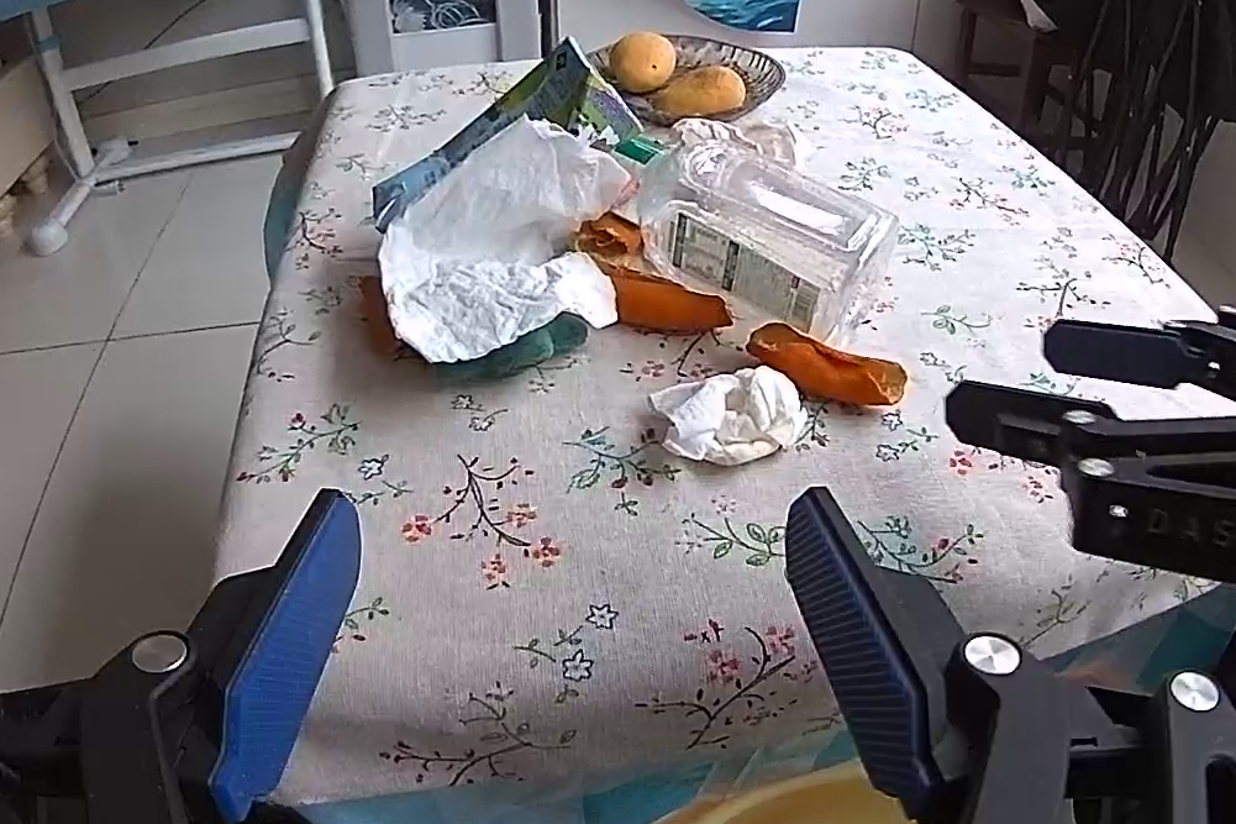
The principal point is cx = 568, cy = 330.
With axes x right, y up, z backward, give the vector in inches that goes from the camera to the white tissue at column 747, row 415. 2.6, -1.6, -10.6
